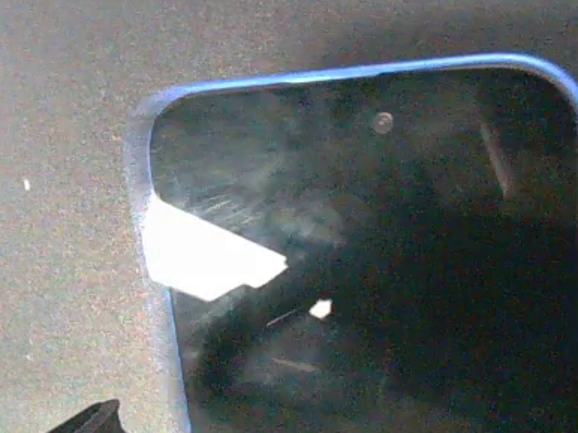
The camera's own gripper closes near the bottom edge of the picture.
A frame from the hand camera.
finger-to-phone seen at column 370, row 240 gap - 3.4 centimeters
